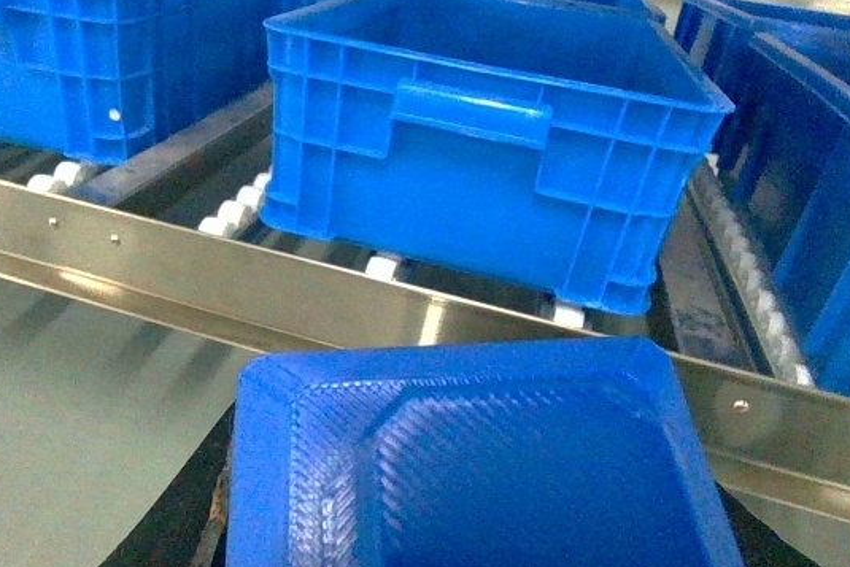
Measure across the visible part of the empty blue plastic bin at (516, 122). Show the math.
Physical size ≈ 29.7 cm
Edges: (269, 61), (693, 167)
Size in pixels = √((693 - 269)² + (167 - 61)²) = 437 px
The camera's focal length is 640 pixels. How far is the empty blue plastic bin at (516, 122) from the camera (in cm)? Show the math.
Distance = focal length · physical size / size in pixels = 640 · 29.7 / 437 = 43.5 cm
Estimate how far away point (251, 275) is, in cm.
48.1
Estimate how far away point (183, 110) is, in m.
0.67
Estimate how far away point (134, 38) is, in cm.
55.4
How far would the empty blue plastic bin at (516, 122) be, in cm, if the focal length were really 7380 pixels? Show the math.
Distance = focal length · physical size / size in pixels = 7380 · 29.7 / 437 = 501.6 cm
